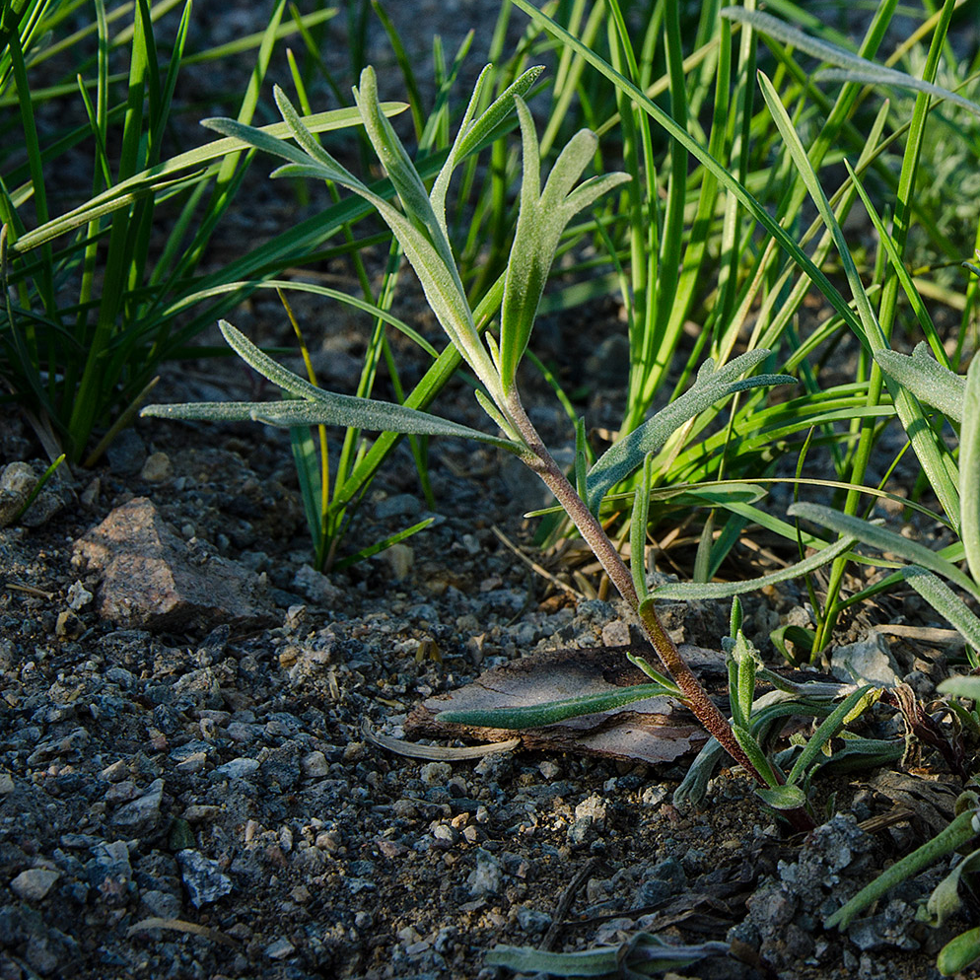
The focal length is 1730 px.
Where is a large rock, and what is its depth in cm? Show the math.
Position in the image: (165, 577)
Edges: (77, 541), (273, 621)
Span in pixels = √((273 − 77)² + (621 − 541)²) = 212 px
Actual span ≈ 2.8 cm
Distance = focal length × actual span ÷ span in pixels = 1730 × 2.8 ÷ 212 = 22.8 cm
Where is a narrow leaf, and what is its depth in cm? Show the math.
Position in the image: (550, 709)
Edges: (439, 719), (664, 692)
Span in pixels = √((664 − 439)² + (719 − 692)²) = 227 px
Actual span ≈ 2.5 cm
Distance = focal length × actual span ÷ span in pixels = 1730 × 2.5 ÷ 227 = 19.1 cm
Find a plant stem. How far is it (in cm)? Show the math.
Position in the image: (631, 597)
Edges: (507, 399), (801, 828)
Span in pixels = √((801 − 507)² + (828 − 399)²) = 520 px
Actual span ≈ 5.7 cm
Distance = focal length × actual span ÷ span in pixels = 1730 × 5.7 ÷ 520 = 19.0 cm
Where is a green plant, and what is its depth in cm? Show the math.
Position in the image: (504, 388)
Edges: (279, 93), (805, 820)
Span in pixels = √((805 − 279)² + (820 − 93)²) = 897 px
Actual span ≈ 9.6 cm
Distance = focal length × actual span ÷ span in pixels = 1730 × 9.6 ÷ 897 = 18.5 cm
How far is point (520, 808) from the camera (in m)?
0.207
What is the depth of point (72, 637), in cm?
21.9
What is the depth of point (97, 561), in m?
0.229
